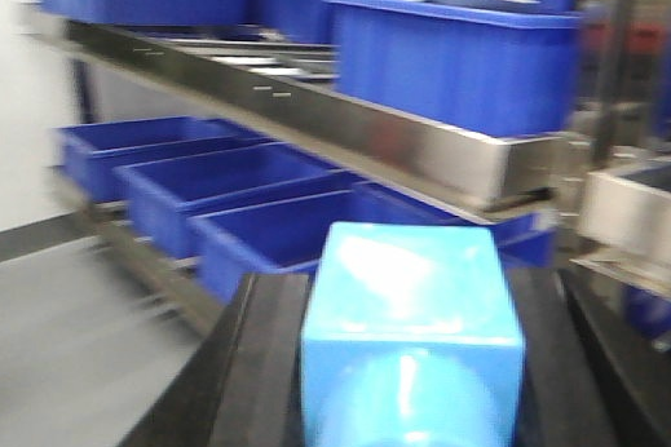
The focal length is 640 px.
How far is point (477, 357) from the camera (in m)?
0.091
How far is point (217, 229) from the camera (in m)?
1.507
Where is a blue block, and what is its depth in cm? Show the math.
Pixel: (411, 301)
Endpoints: (300, 348), (525, 348)
Size in pixels = 525 − 300 = 225 px
Real size ≈ 3.2 cm
Depth = focal length × real size ÷ size in pixels = 640 × 3.2 ÷ 225 = 9.1 cm
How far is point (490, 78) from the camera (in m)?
0.800
